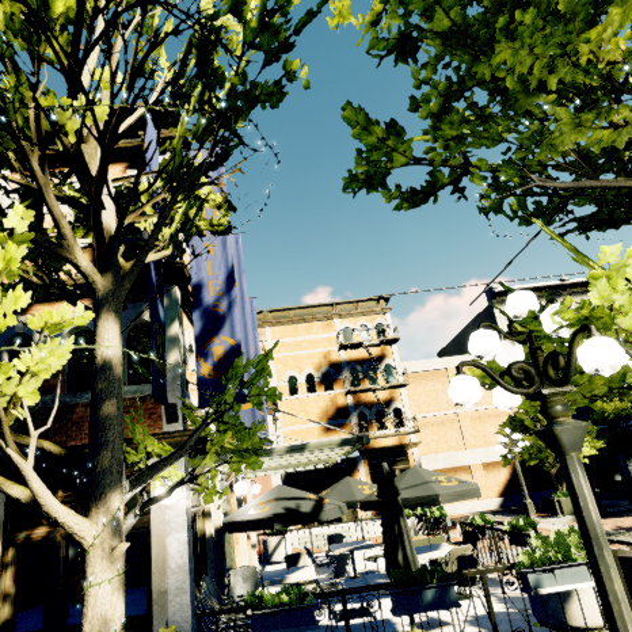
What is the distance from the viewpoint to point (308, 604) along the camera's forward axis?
5.42 metres

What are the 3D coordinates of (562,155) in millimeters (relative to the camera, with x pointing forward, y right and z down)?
(4298, 2310, -1487)

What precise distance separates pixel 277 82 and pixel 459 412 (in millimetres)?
25140

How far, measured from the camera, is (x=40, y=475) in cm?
631

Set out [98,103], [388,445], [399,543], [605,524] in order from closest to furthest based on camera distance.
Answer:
1. [98,103]
2. [399,543]
3. [605,524]
4. [388,445]

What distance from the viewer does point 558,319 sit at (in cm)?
300

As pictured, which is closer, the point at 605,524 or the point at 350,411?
the point at 605,524

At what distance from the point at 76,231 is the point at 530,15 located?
506 centimetres

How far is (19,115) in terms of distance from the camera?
3.32 m

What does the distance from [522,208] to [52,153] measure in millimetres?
8308

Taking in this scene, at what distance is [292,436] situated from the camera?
2274cm

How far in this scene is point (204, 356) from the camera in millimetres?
7097

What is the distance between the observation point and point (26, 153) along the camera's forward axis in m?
3.50

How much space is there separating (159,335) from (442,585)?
526cm

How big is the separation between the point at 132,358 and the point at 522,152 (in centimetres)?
626

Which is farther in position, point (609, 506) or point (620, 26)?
point (609, 506)

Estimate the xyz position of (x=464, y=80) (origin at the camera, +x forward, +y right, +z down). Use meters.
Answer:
(3.75, 1.20, -1.90)

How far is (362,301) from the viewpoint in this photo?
25.9 meters

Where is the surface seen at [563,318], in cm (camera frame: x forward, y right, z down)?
(291, 162, 3)

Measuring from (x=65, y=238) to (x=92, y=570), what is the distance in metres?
2.77

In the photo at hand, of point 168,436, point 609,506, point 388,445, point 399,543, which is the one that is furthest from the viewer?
point 388,445

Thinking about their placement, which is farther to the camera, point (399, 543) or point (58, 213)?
point (399, 543)

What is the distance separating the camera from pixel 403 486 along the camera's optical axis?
9.02 metres
